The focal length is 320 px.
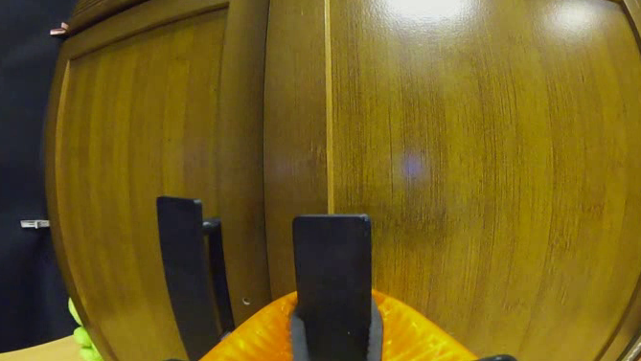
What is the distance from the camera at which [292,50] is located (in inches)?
5.81

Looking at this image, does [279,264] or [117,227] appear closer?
[279,264]

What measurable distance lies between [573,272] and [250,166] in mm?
195

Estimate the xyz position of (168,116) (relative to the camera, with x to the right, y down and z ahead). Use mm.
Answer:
(-103, -46, 183)

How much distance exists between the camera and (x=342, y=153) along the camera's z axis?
147mm

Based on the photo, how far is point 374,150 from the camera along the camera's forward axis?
14.3 centimetres

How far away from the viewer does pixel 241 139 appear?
0.537 ft

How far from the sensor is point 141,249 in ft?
0.643

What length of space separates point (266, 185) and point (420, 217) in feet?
0.257

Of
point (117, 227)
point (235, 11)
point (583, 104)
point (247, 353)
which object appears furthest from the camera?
point (117, 227)

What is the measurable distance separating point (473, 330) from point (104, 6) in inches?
16.59

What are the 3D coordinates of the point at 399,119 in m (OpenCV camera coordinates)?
(0.037, -0.033, 0.139)

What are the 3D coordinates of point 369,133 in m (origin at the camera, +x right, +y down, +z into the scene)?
(0.023, -0.025, 0.143)

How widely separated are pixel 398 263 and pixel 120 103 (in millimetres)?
231

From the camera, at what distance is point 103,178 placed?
0.203m

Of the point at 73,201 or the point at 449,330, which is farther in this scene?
the point at 73,201

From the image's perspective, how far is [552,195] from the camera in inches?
4.80

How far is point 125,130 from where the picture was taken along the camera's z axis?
19.4cm

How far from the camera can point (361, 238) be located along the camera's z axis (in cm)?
10.6

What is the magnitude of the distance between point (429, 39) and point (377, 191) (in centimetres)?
9.1

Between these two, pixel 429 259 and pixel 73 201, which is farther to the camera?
pixel 73 201

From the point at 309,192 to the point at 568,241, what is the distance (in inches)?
5.62

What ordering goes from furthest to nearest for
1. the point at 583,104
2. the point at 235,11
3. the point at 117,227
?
the point at 117,227
the point at 235,11
the point at 583,104
